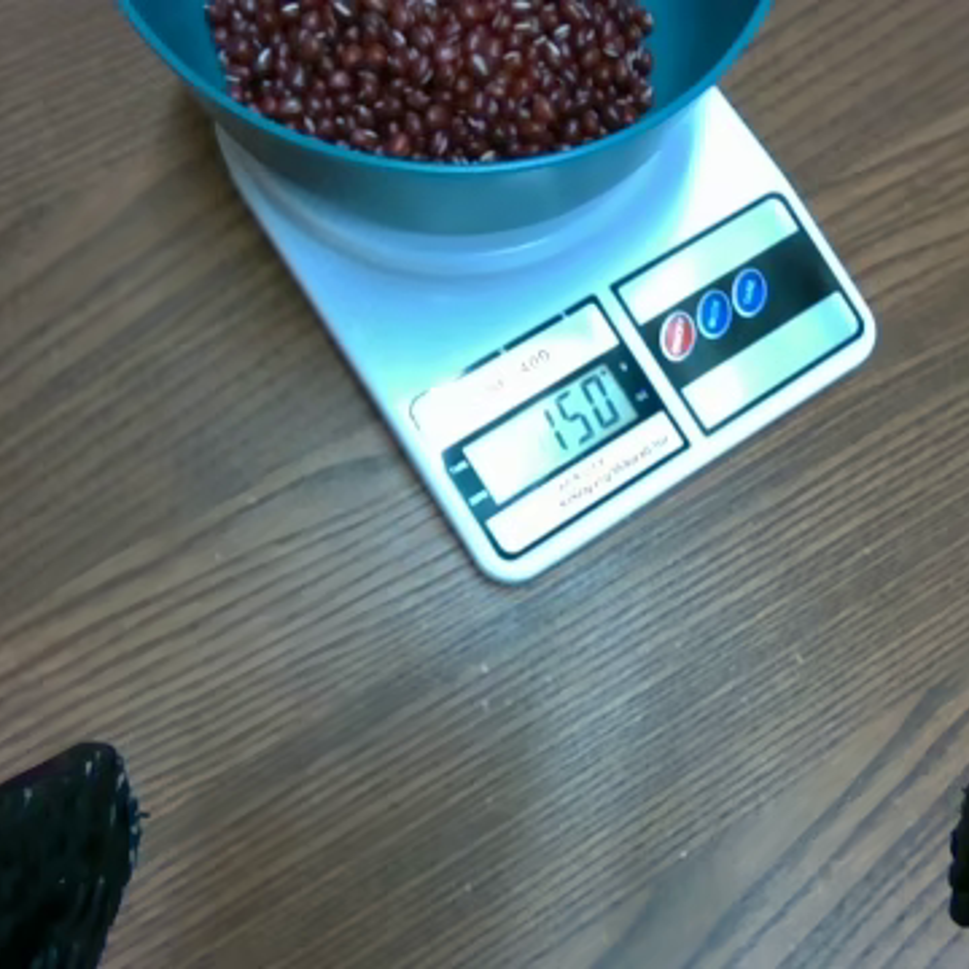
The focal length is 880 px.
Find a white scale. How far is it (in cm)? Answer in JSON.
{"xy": [580, 348], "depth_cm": 26.7}
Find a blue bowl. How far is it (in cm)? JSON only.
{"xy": [426, 197], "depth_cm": 20.5}
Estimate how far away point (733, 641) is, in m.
0.273
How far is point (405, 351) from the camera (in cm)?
26.0
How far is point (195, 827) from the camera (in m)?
0.245
